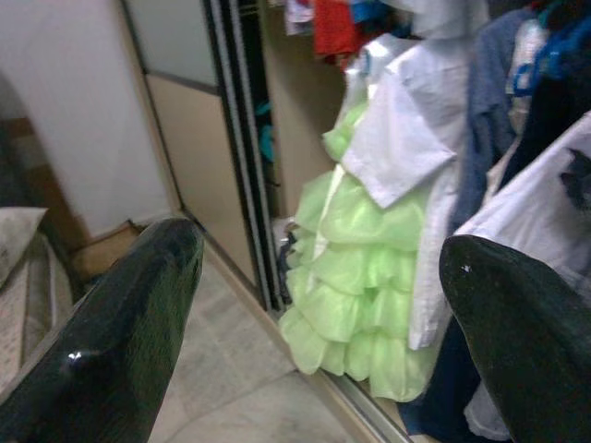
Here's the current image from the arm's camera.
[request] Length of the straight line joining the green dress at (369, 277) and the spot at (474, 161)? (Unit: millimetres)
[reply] 254 millimetres
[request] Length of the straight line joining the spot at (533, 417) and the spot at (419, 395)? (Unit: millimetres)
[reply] 670 millimetres
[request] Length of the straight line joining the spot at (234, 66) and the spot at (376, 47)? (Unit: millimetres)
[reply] 344 millimetres
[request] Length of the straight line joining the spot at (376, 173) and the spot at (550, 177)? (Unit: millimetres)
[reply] 236 millimetres
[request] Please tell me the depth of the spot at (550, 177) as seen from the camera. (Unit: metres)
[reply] 0.396 metres
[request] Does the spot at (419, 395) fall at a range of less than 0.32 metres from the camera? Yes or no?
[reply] No
